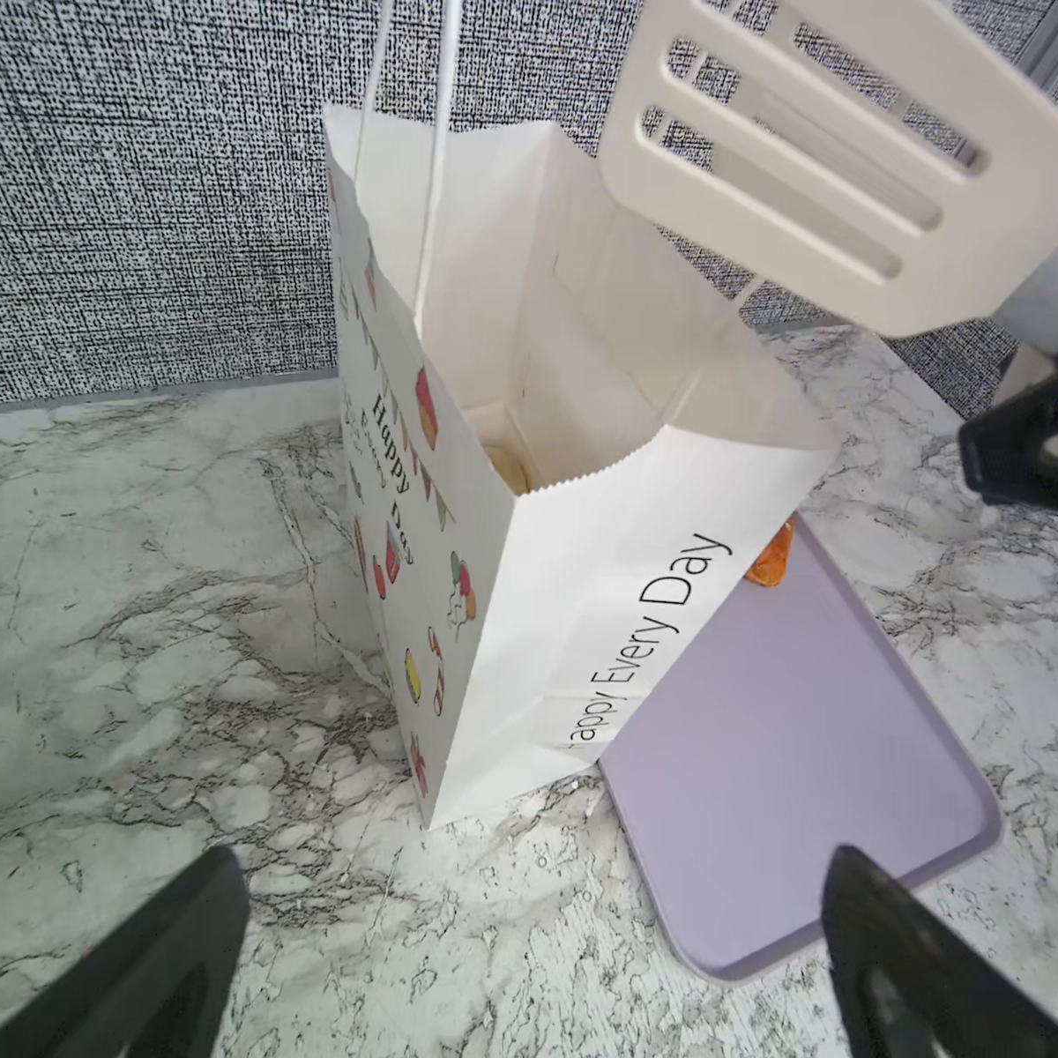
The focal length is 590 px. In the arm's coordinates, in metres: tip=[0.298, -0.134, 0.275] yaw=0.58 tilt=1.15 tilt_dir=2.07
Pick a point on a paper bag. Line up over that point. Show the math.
Paper bag: at (571, 596)
Where the gripper would land: (426, 1001)
Offset right in the image ≈ 0.028 m
Offset up in the image ≈ 0.092 m
Image right, in the arm's axes = (cos(yaw), sin(yaw)) = (cos(0.58), sin(0.58)) = (0.836, 0.548)
Image up, in the arm's axes = (-sin(yaw), cos(yaw)) = (-0.548, 0.836)
Move = offset right * image right + offset up * image up = 0.028 * (0.836, 0.548) + 0.092 * (-0.548, 0.836) = (-0.027, 0.092) m
Goal = tip + move = (0.298, -0.134) + (-0.027, 0.092) = (0.271, -0.042) m
Distance to move = sqrt((-0.027)^2 + 0.092^2) = 0.096 m
Lined up before the move (within 0.02 m)? 0.096 >= 0.02, so no
